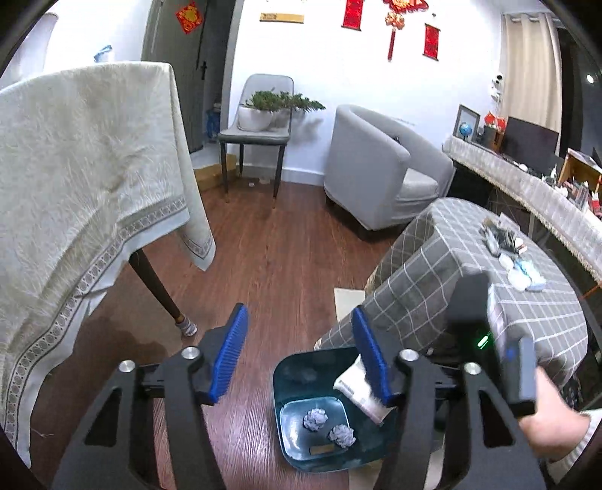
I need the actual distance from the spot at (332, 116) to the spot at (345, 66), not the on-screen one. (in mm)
405 mm

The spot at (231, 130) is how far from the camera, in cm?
It's 123 cm away.

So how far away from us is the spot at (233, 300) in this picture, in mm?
About 796 mm.

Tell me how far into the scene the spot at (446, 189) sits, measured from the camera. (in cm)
It's roughly 146 cm from the lens.

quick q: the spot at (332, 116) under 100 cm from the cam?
No

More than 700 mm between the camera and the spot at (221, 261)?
Yes

